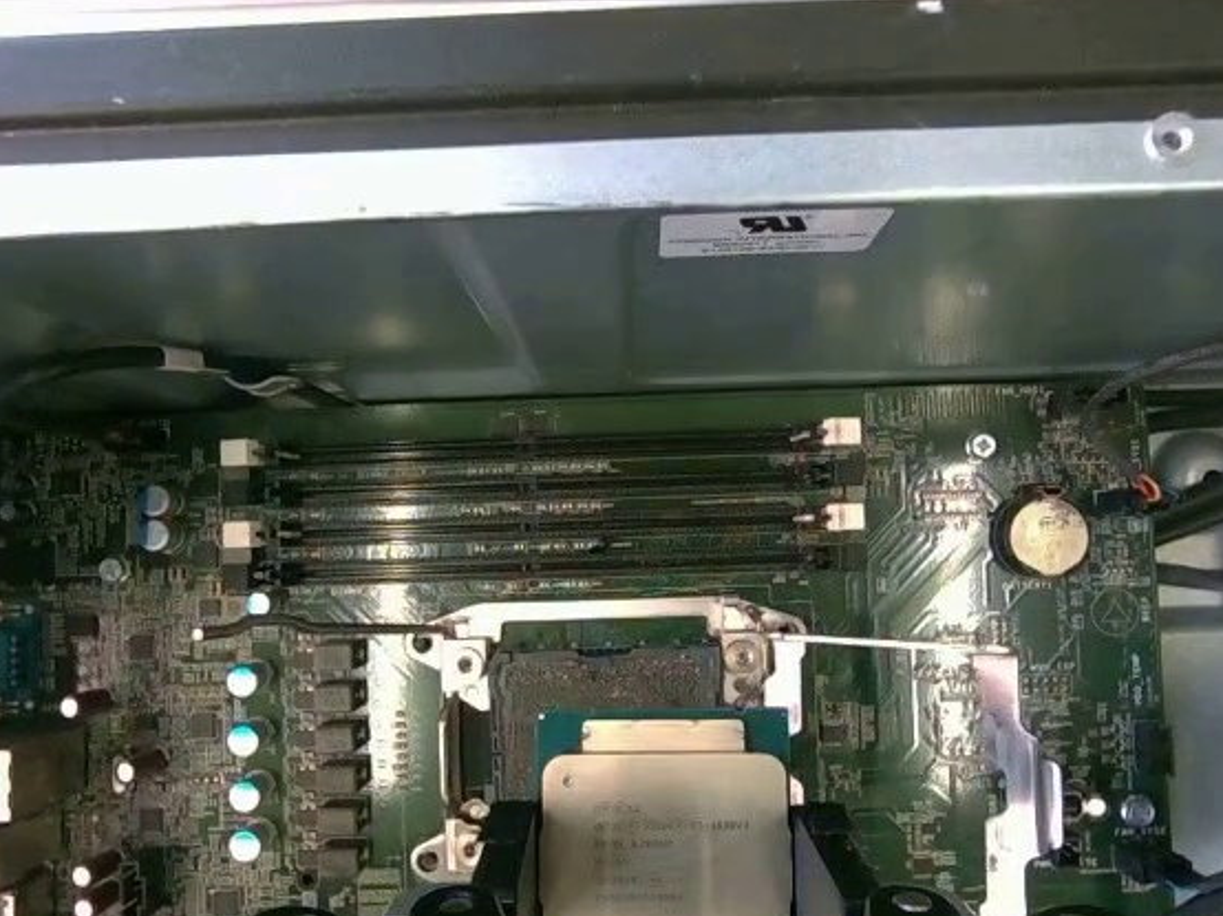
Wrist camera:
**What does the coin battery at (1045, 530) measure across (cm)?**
2.4 centimetres

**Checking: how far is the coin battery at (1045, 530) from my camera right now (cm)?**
22.0 centimetres

